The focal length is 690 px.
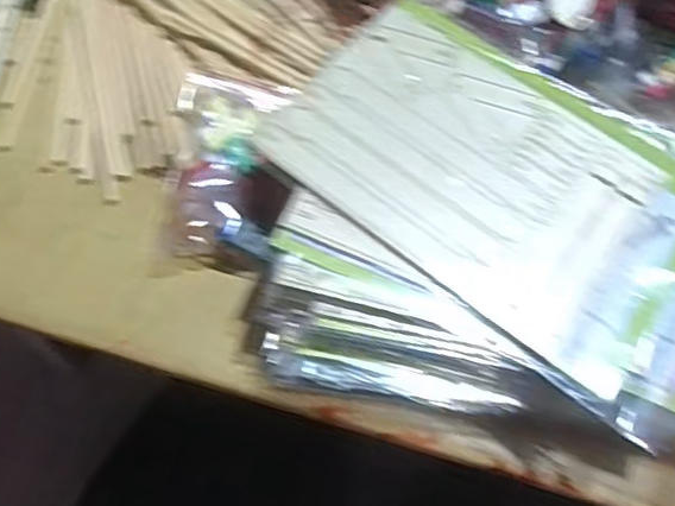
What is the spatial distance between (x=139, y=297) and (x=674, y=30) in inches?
13.96

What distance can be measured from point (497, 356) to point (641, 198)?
11.5 centimetres

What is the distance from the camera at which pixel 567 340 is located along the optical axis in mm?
317

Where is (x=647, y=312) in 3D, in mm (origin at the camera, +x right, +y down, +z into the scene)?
(147, 28, 331)

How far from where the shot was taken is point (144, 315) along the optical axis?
364 millimetres

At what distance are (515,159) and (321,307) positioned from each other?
127mm

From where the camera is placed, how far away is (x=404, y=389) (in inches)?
13.30

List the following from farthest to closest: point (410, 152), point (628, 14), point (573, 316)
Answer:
point (628, 14), point (410, 152), point (573, 316)

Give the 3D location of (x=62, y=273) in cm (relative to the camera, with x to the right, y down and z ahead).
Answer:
(-15.1, 1.1, 37.4)

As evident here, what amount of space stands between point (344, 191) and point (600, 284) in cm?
13.1

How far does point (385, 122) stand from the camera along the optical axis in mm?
363

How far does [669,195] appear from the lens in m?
0.36

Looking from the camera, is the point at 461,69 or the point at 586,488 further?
the point at 461,69

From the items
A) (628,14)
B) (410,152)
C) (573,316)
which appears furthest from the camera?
(628,14)

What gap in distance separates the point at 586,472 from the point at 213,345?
0.660ft

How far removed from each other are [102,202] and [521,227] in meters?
0.23

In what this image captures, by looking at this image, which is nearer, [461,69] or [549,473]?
[549,473]

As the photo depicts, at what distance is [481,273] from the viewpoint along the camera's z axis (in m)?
0.33

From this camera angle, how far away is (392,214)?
340mm

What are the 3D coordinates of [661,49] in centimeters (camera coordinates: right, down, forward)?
(20.0, -12.6, 43.1)

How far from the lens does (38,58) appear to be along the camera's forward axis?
0.42 m

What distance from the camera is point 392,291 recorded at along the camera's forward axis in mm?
326
